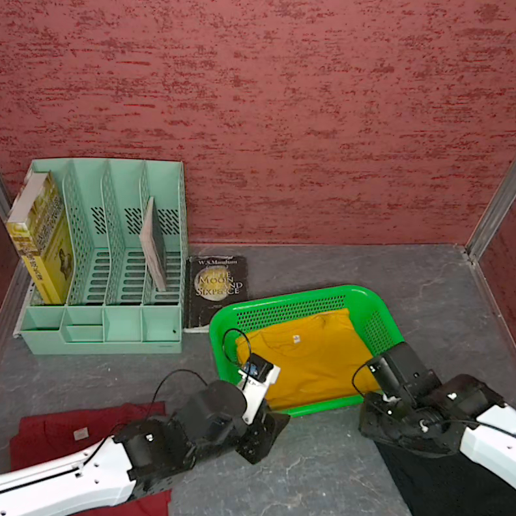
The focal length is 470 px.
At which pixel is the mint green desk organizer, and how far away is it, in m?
(125, 220), 1.153 m
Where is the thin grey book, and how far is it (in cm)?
(151, 235), 99.7 cm
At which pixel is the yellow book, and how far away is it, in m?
(38, 231), 0.946 m
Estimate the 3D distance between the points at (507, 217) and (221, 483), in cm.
90.5
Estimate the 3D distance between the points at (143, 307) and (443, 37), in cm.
77.4
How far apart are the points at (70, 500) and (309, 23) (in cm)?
83.4
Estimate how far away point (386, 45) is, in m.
0.874
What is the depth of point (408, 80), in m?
0.920
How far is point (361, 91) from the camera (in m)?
0.939
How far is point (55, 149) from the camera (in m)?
1.047
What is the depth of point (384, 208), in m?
1.182
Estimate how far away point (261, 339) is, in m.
1.015
